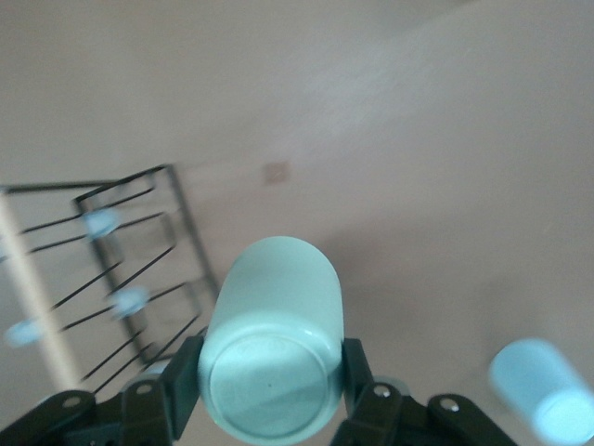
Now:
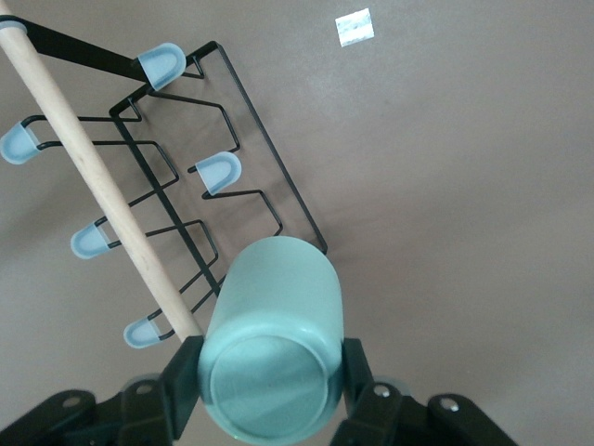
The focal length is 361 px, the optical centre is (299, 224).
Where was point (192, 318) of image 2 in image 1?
hidden
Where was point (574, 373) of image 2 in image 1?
out of view
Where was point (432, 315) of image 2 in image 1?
hidden
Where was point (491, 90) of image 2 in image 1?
[371, 239]
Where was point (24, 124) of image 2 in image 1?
out of view
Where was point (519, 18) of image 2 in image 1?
[394, 192]
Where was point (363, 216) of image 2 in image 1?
hidden
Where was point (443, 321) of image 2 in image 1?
hidden
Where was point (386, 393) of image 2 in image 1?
on the gripper
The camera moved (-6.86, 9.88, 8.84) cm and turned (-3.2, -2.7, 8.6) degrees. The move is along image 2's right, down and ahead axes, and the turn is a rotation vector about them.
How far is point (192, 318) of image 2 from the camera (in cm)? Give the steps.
Same point in image 1: hidden, so can't triangulate
Depth ≈ 21.3 cm
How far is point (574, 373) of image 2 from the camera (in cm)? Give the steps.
Same point in image 1: out of view, so can't triangulate
Depth ≈ 36.4 cm
